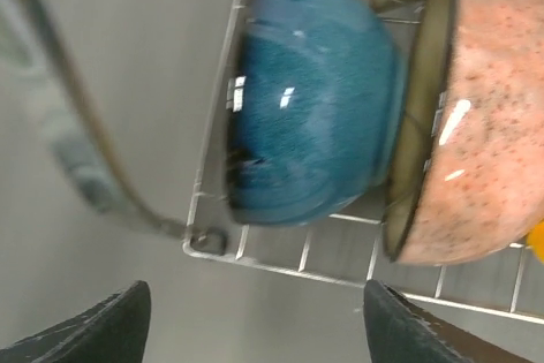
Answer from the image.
What horizontal direction, left or right, takes the teal bowl at x=319, y=80 to the pinkish-brown bowl at x=506, y=92 in this picture?
a: right
b: left
a

Does a forward translation of 10 cm leave the gripper's fingertips short of the point level with the teal bowl at x=319, y=80?
a: Yes
b: No
b

